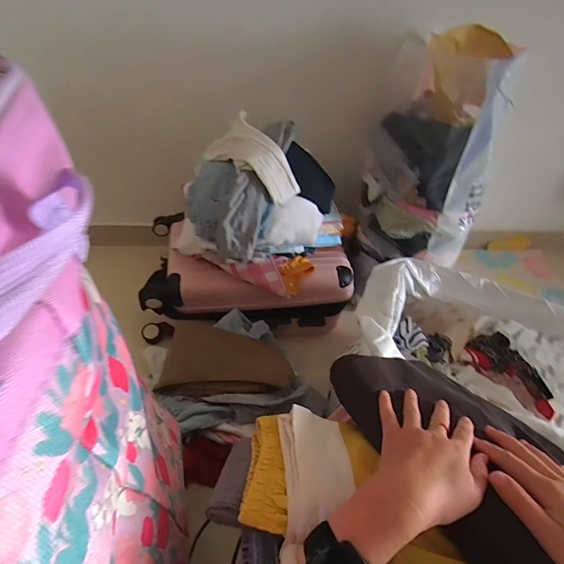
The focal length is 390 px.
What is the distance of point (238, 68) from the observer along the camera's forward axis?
4.437ft

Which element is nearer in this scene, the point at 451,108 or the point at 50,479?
the point at 50,479

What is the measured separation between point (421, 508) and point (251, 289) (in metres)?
0.77

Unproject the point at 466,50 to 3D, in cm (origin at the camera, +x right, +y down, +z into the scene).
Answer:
(45.8, -57.4, 95.9)

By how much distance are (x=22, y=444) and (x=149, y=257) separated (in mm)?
1285

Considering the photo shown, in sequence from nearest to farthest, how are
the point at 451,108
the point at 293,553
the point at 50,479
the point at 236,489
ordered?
the point at 50,479, the point at 293,553, the point at 236,489, the point at 451,108

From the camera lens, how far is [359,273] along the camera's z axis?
1220mm

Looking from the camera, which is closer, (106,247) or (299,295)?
(299,295)

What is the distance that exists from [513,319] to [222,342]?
2.310 feet

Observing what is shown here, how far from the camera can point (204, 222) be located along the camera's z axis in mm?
919

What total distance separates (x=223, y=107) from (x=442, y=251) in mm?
975

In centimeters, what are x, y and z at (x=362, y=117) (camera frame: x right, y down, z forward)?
(24.8, -50.7, 118.7)

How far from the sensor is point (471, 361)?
1067 mm

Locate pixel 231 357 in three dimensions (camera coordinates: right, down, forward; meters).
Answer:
(-0.121, 0.183, 0.931)

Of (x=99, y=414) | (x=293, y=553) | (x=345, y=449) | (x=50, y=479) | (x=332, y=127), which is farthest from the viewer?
(x=332, y=127)

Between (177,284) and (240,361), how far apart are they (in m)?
0.28

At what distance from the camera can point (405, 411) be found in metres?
0.42

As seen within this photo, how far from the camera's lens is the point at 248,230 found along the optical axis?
2.856 feet

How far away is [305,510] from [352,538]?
0.06m

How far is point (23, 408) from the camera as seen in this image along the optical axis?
14.3cm

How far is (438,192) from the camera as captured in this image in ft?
3.15

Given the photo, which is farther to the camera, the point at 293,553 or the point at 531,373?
the point at 531,373

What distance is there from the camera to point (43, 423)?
154mm
